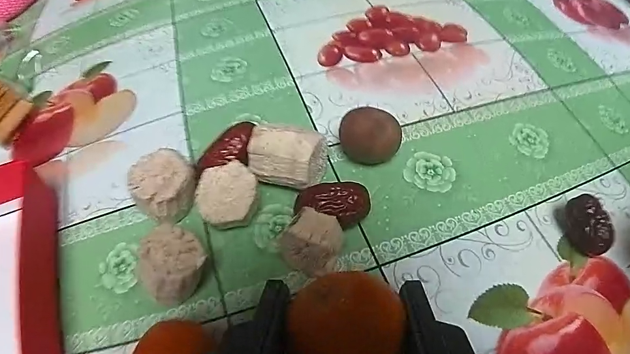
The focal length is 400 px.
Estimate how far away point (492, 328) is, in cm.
12.9
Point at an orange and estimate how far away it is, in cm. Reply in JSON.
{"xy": [346, 321], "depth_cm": 9.8}
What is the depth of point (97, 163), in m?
0.171
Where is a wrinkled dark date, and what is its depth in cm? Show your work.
Pixel: (346, 200)
Edge pixels: (294, 205), (370, 205)
Size in the image = 370 - 294 = 76 px
Actual size ≈ 2.7 cm
Depth = focal length · actual size / size in the image = 400 · 2.7 / 76 = 14.2 cm
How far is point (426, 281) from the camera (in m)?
0.141
